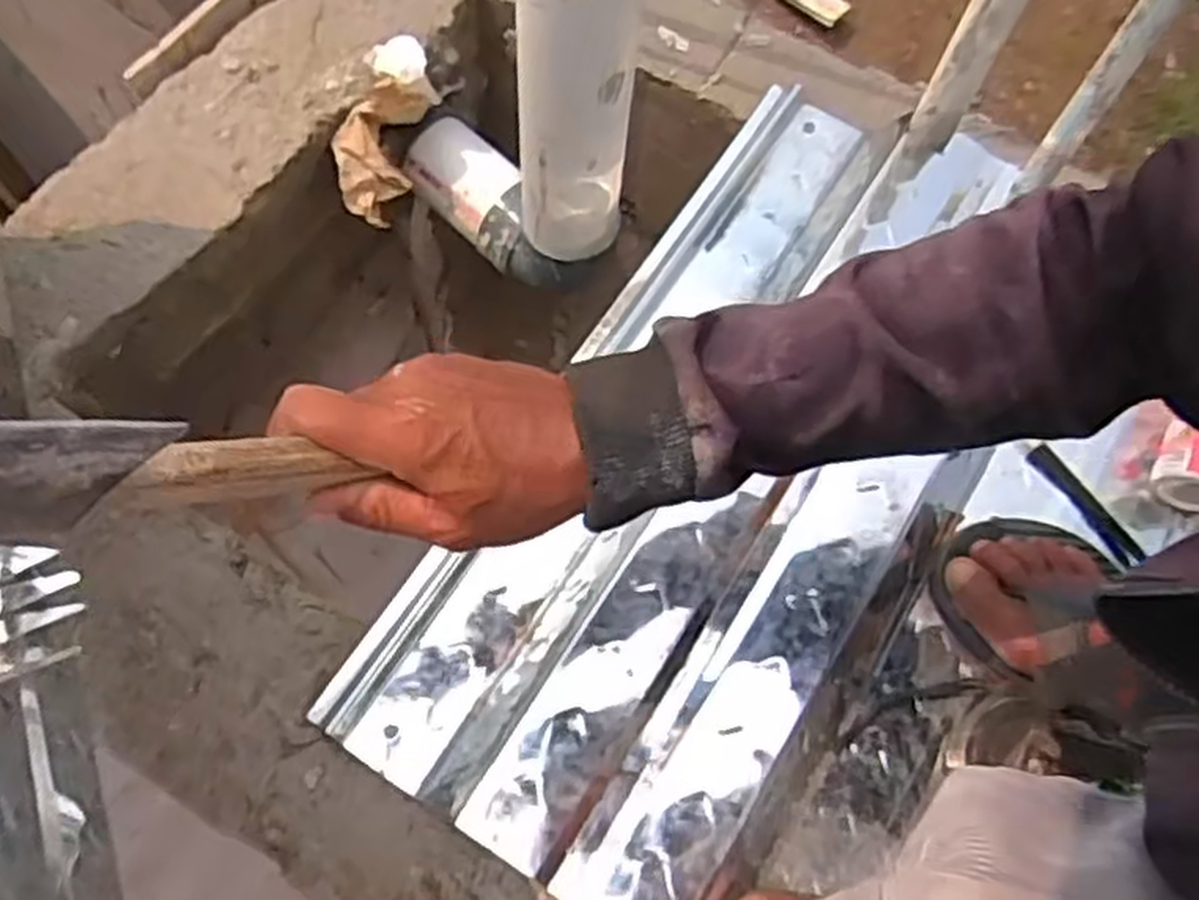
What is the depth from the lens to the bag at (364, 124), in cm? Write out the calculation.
Opposite edges: (415, 37), (355, 216)
Physical span across the line of sight ~ 15.3 cm
Span in pixels = sqrt((415 - 355)**2 + (216 - 37)**2) = 189 px
Focal length ~ 970 px
Depth = focal length * physical span / span in pixels = 970 * 15.3 / 189 = 78.5 cm
